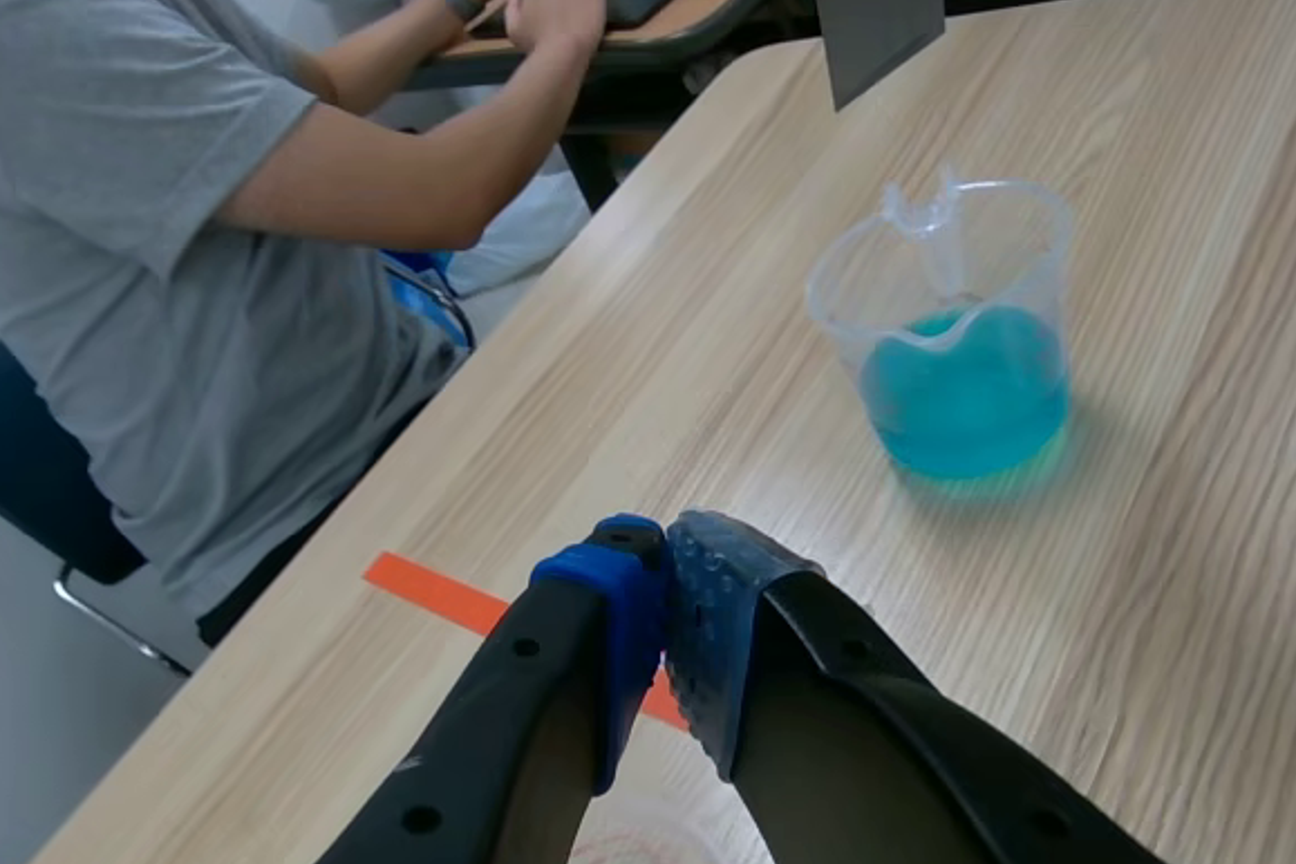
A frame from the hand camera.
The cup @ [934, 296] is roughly eight centimetres across.
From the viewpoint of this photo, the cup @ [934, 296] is thirty-eight centimetres away.
